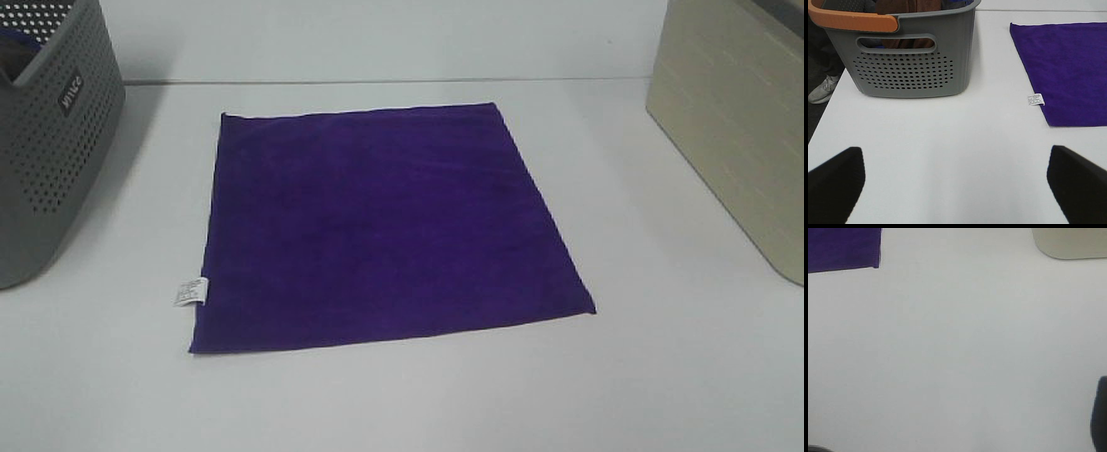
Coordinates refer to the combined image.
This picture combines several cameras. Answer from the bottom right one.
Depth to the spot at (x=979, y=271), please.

Depth: 413 millimeters.

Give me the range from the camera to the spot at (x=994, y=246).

About 430 millimeters.

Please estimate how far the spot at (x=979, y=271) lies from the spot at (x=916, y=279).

Straight line: 68 millimeters.

